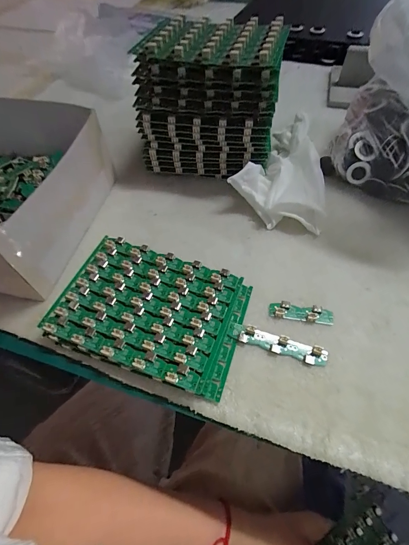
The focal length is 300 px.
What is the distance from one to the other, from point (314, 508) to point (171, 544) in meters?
0.171

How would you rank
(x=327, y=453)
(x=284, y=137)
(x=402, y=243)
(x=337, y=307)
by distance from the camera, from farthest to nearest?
(x=284, y=137), (x=402, y=243), (x=337, y=307), (x=327, y=453)

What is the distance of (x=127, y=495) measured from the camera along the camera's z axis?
312mm

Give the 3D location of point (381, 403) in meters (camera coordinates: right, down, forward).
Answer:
(0.145, 0.108, 0.244)

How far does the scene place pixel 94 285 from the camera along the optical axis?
11.45 inches

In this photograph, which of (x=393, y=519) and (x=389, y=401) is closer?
(x=389, y=401)

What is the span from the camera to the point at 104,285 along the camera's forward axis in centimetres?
29.1

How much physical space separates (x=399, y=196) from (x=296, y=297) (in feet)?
0.632

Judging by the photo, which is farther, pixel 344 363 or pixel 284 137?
pixel 284 137

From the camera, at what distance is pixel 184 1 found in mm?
854

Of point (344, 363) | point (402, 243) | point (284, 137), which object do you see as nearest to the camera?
point (344, 363)

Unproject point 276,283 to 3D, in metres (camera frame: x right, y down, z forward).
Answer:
(0.075, 0.012, 0.312)

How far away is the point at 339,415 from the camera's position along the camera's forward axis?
0.241 metres

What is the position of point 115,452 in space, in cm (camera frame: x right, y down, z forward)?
(-13.1, 26.6, 44.1)

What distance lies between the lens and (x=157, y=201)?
14.87 inches

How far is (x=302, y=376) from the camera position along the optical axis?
0.256m

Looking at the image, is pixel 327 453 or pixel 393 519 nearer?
pixel 327 453

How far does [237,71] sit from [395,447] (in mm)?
369

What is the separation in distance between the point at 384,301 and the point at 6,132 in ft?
1.629

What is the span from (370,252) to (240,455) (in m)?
0.308

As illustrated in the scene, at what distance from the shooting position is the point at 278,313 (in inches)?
11.21

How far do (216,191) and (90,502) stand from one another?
37.0 centimetres

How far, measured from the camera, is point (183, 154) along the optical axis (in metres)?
0.375
